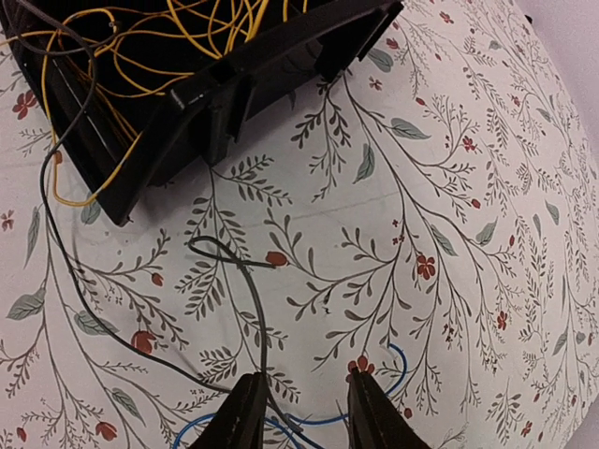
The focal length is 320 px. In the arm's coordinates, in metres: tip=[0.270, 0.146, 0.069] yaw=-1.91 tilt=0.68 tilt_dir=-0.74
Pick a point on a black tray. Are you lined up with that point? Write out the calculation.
Black tray: at (192, 108)
Spot straight below the gripper: (267, 347)
Gap right in the image ≈ -0.036 m
Gap up in the image ≈ 0.082 m
Image right, in the arm's axes = (cos(yaw), sin(yaw)) = (cos(-1.91), sin(-1.91)) = (-0.333, -0.943)
Image up, in the arm's axes = (-sin(yaw), cos(yaw)) = (0.943, -0.333)
Move = gap right × image right + gap up × image up = -0.036 × (-0.333, -0.943) + 0.082 × (0.943, -0.333) = (0.089, 0.007) m
Goal = tip + move = (0.270, 0.146) + (0.089, 0.007) = (0.359, 0.153) m
Distance to move = √(0.089² + 0.007²) = 0.089 m
Lined up (within 0.02 m)? 0.089 ≥ 0.02, so no
